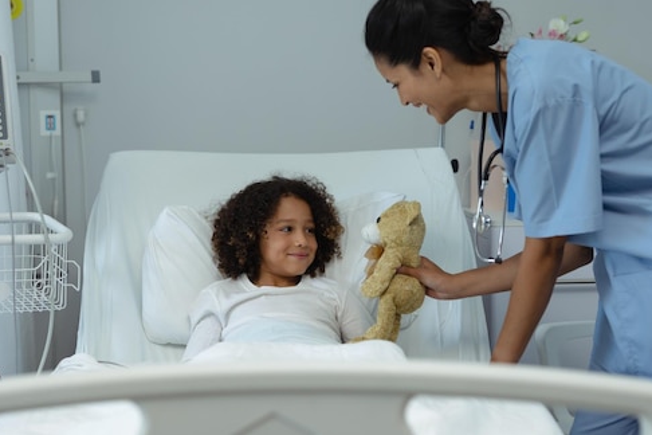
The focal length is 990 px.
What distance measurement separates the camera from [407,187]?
277 cm

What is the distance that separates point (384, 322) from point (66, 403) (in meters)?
1.37

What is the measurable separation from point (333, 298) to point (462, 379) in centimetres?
146

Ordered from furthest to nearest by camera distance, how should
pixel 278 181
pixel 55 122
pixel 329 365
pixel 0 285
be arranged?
pixel 55 122 → pixel 278 181 → pixel 0 285 → pixel 329 365

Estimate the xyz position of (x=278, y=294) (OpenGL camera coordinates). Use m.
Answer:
(-0.12, -0.19, -2.40)

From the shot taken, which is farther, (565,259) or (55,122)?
(55,122)

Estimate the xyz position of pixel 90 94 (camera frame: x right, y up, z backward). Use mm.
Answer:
(-758, 395, -3188)

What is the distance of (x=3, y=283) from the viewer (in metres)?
2.06

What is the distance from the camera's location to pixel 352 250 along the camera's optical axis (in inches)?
101

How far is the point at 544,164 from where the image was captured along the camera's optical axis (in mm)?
1719

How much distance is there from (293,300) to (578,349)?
129 centimetres

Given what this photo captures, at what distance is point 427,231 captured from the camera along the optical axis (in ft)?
8.83

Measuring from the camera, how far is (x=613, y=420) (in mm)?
1859

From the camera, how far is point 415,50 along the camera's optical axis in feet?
5.89

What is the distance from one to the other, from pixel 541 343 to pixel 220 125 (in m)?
1.37

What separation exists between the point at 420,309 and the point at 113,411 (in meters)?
1.26

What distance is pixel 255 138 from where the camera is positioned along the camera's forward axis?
10.9 feet

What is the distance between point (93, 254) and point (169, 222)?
0.78 ft

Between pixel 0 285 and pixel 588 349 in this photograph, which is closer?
pixel 0 285

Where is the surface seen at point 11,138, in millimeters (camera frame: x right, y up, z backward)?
(-675, 169, -2120)

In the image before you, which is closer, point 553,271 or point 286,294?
point 553,271

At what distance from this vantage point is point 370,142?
342 centimetres

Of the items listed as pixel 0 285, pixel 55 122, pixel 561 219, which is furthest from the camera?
pixel 55 122
